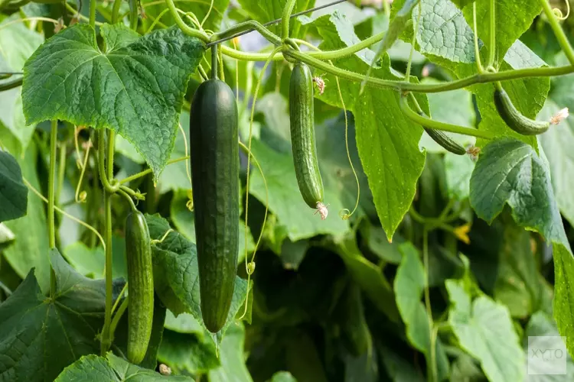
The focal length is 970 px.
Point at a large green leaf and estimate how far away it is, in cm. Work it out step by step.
Location: (376, 127)
Edges: (335, 11), (407, 210)
Size in the image = sqrt((407 - 335)**2 + (210 - 11)**2) = 212 px
Physical size ~ 28.7 cm
Depth = focal length * physical size / size in the image = 970 * 28.7 / 212 = 131.3 cm
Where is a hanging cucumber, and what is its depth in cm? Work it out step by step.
Location: (215, 195)
Edges: (213, 49), (217, 331)
Size in the image = sqrt((217 - 213)**2 + (331 - 49)**2) = 282 px
Physical size ~ 30.2 cm
Depth = focal length * physical size / size in the image = 970 * 30.2 / 282 = 103.9 cm
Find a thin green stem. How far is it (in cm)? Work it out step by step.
Location: (107, 232)
Edges: (107, 350), (110, 130)
Size in the image = sqrt((110 - 107)**2 + (350 - 130)**2) = 220 px
Physical size ~ 28.0 cm
Depth = focal length * physical size / size in the image = 970 * 28.0 / 220 = 123.5 cm
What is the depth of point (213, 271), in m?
1.038
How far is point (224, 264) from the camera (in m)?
1.040
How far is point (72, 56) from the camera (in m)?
1.070
